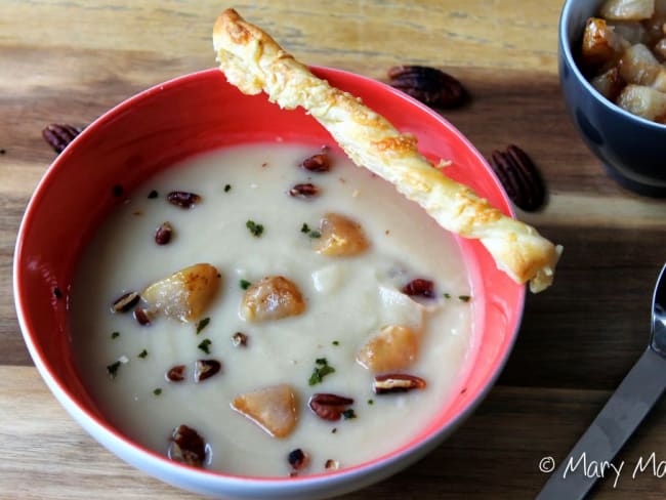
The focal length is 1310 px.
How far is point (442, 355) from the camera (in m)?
0.417
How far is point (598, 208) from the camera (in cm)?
47.8
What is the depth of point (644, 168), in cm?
45.3
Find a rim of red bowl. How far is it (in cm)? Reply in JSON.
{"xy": [222, 475], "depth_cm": 36.5}
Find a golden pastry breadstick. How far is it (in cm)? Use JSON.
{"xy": [379, 148], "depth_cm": 41.0}
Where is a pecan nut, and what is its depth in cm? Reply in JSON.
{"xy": [428, 85], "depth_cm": 50.2}
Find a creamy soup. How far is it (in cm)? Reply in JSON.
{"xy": [274, 348], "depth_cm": 41.2}
